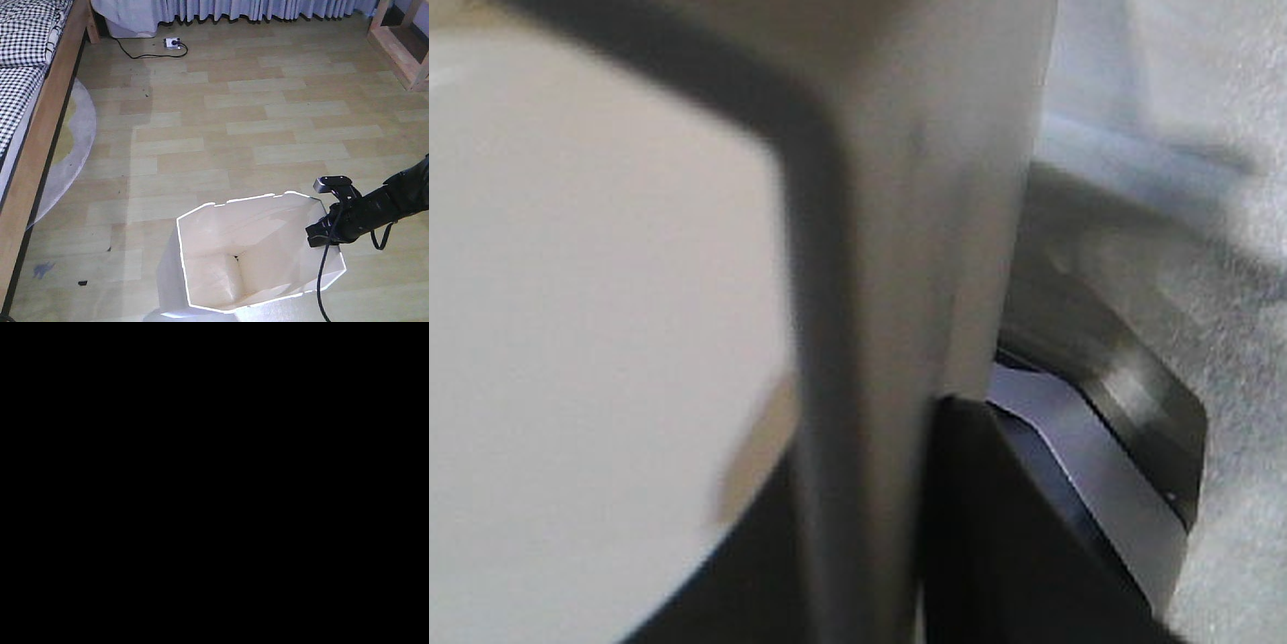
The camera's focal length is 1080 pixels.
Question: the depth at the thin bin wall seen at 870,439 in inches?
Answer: Approx. 4.3 inches

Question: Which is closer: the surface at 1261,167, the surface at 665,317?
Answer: The surface at 665,317

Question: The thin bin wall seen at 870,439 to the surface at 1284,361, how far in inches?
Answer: Approx. 26.0 inches

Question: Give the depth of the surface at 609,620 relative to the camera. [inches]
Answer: Approx. 10.4 inches

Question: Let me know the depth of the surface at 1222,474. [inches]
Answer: Approx. 29.5 inches

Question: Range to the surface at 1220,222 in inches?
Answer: Approx. 27.6 inches

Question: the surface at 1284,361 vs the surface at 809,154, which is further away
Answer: The surface at 1284,361

